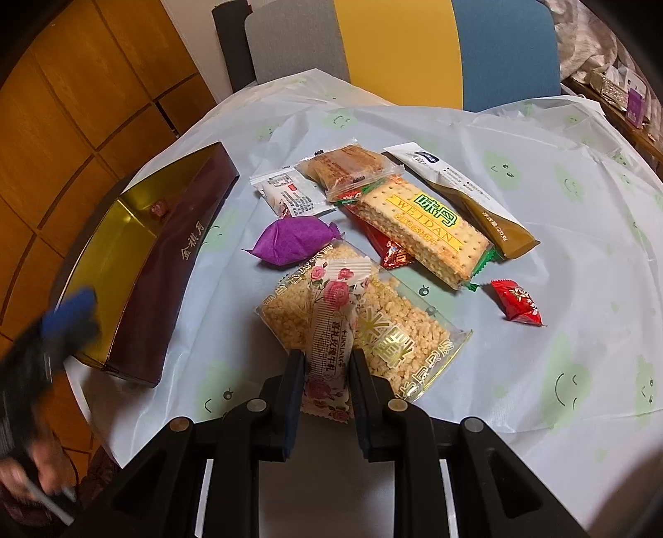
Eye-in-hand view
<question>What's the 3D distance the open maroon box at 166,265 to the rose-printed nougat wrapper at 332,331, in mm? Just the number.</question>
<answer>165</answer>
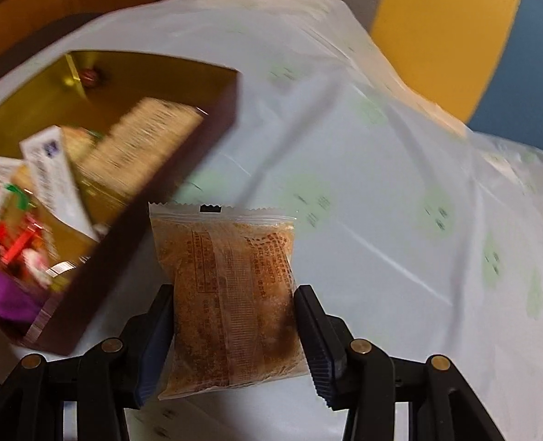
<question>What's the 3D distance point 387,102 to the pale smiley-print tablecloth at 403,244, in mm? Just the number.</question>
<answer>193</answer>
